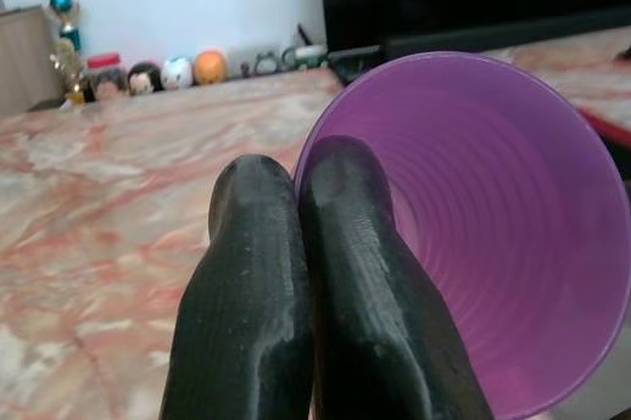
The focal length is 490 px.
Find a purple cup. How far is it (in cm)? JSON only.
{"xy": [513, 210], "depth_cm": 12.7}
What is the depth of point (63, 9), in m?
1.50
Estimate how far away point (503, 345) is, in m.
0.11
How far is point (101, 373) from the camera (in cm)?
29.1
